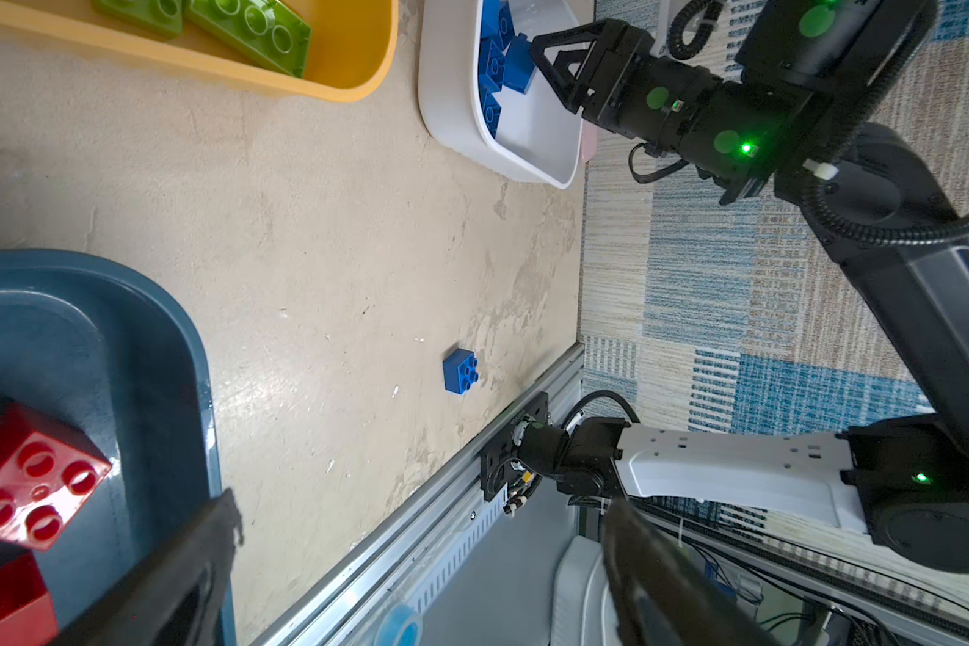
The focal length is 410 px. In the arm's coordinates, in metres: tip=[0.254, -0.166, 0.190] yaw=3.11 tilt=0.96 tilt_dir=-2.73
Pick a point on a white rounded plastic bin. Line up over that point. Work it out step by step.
White rounded plastic bin: at (453, 12)
Going straight down, the gripper lands at: (209, 409)
Gap right in the image: about 0.202 m
Gap up in the image: about 0.223 m
Image right, in the arm's axes = (cos(yaw), sin(yaw)) = (cos(3.11), sin(3.11)) = (-1.000, 0.032)
Image up, in the arm's axes = (-sin(yaw), cos(yaw)) = (-0.032, -1.000)
Move = gap right * image right + gap up * image up = 0.202 * (-1.000, 0.032) + 0.223 * (-0.032, -1.000) = (-0.209, -0.217) m
New position = tip + move = (0.254, -0.166) + (-0.209, -0.217) = (0.045, -0.383) m
Length of the move = sqrt((-0.209)^2 + (-0.217)^2) = 0.301 m
Lined up before moving (within 0.02 m)? 0.301 >= 0.02, so no
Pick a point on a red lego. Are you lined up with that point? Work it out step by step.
Red lego: at (18, 503)
Going straight down, the gripper lands at: (209, 409)
Gap right in the image: about -0.052 m
Gap up in the image: about -0.022 m
Image right, in the arm's axes = (cos(yaw), sin(yaw)) = (cos(3.11), sin(3.11)) = (-1.000, 0.032)
Image up, in the arm's axes = (-sin(yaw), cos(yaw)) = (-0.032, -1.000)
Move = gap right * image right + gap up * image up = -0.052 * (-1.000, 0.032) + (-0.022) * (-0.032, -1.000) = (0.053, 0.020) m
New position = tip + move = (0.254, -0.166) + (0.053, 0.020) = (0.307, -0.146) m
Length of the move = sqrt(0.053^2 + 0.020^2) = 0.057 m
Lined up (within 0.02 m)? 0.057 >= 0.02, so no
